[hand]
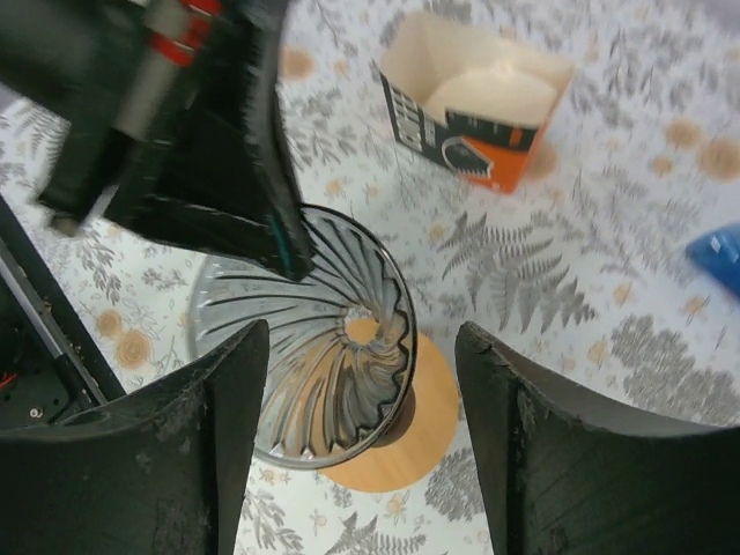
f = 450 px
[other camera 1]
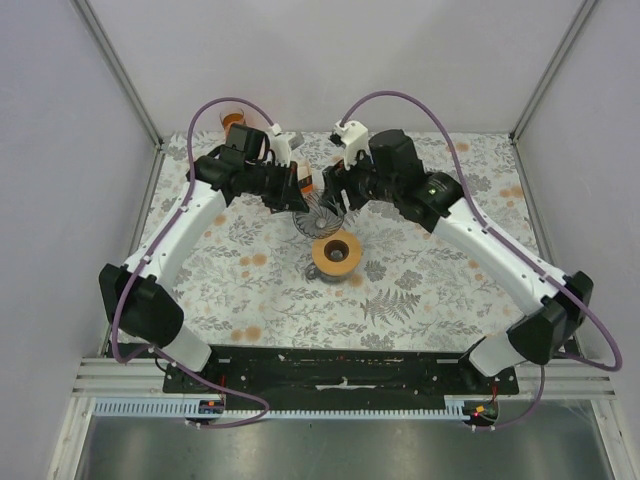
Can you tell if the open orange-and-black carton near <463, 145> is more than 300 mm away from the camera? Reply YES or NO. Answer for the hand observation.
YES
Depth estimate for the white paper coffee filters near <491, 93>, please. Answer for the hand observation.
about 372 mm
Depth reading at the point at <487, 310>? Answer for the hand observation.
about 427 mm
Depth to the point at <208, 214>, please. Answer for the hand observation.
about 177 mm
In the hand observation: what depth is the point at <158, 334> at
about 467 mm
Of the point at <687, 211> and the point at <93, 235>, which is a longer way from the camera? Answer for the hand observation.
the point at <93, 235>
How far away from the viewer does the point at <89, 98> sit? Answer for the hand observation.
about 120 mm
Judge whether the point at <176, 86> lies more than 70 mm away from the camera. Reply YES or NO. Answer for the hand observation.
YES
